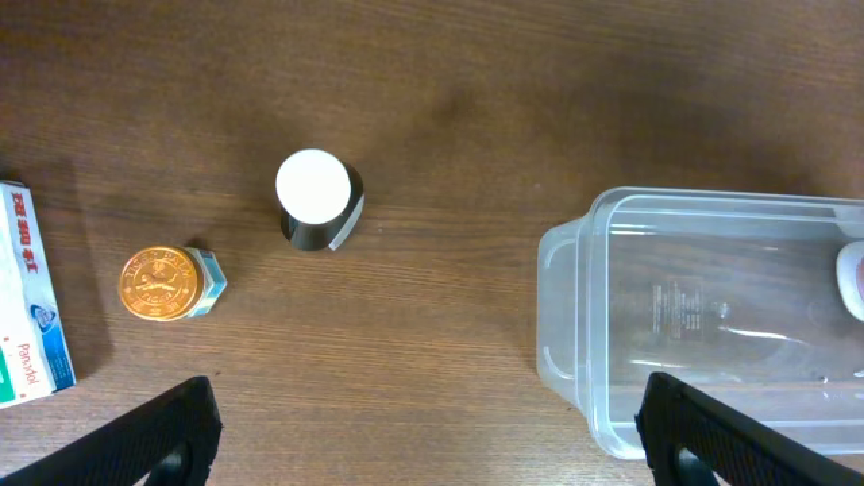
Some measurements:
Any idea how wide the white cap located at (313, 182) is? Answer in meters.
about 0.030 m

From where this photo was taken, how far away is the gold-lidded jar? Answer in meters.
about 0.225 m

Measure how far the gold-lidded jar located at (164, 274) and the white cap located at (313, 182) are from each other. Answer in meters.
about 0.107 m

